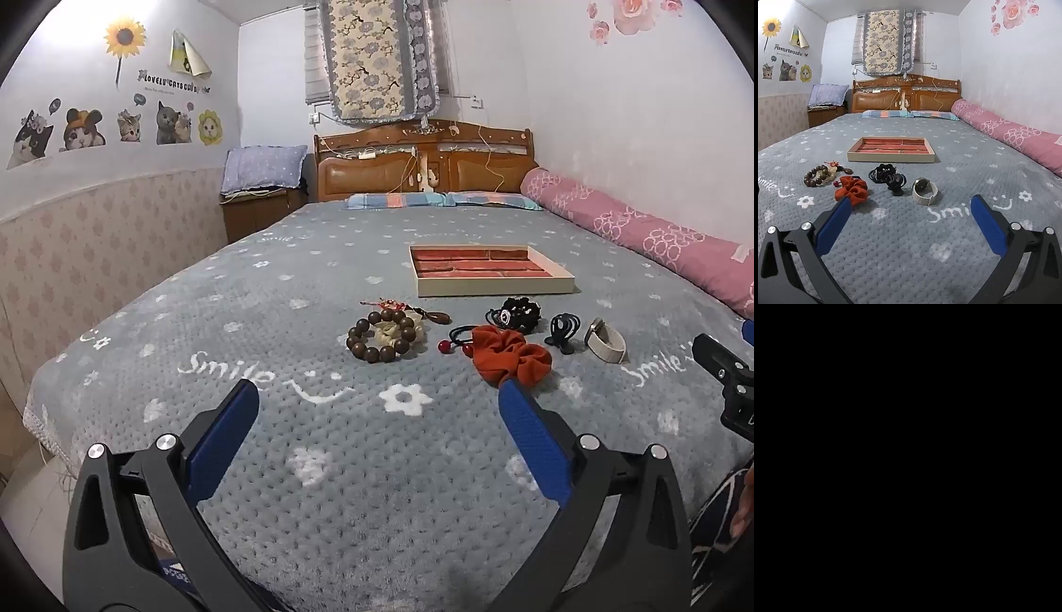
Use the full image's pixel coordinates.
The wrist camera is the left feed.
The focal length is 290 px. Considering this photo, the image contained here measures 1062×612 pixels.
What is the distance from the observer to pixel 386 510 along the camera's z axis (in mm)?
176

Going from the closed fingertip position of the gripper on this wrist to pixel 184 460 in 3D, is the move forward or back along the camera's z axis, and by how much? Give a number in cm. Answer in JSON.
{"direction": "back", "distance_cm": 7.3}

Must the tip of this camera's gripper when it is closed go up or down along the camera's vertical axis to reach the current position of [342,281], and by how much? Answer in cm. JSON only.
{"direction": "up", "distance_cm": 7.3}

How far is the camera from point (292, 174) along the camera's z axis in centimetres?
197.1

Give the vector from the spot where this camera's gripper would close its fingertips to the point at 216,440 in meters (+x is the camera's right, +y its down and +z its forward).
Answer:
(-0.049, 0.009, -0.058)

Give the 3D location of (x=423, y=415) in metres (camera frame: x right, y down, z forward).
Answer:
(0.045, 0.111, 0.262)

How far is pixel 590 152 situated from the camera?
121.2 centimetres

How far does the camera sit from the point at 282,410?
26.7 centimetres

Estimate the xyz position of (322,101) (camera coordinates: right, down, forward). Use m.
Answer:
(-0.452, -1.648, 1.981)

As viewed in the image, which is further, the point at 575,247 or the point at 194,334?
the point at 575,247

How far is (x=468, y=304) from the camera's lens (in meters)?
0.485

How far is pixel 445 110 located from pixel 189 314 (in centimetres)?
232.7

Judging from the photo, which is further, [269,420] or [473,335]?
[473,335]

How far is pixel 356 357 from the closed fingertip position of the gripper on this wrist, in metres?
0.239

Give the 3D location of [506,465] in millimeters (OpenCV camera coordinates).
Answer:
(108, 139, 198)

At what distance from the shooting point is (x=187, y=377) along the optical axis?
0.985ft

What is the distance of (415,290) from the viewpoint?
552mm

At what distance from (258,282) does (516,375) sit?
1.810 feet

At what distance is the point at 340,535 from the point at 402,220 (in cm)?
125.8

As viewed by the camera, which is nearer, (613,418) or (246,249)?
(613,418)

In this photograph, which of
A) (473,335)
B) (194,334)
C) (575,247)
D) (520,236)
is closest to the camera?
(473,335)

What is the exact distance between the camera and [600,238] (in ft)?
3.161

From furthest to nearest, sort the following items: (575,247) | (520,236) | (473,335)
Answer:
(520,236), (575,247), (473,335)

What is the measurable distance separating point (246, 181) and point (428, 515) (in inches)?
91.19

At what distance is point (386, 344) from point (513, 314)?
0.649 ft

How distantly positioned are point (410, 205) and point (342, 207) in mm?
434

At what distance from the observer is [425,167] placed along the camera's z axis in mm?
2038
